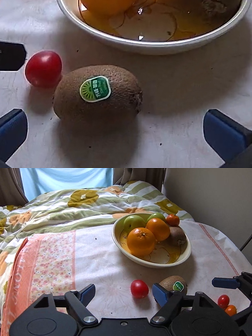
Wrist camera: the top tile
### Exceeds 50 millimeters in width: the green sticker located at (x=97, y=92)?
no

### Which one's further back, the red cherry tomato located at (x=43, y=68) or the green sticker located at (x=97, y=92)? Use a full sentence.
Between the red cherry tomato located at (x=43, y=68) and the green sticker located at (x=97, y=92), the more distant from the lens is the red cherry tomato.

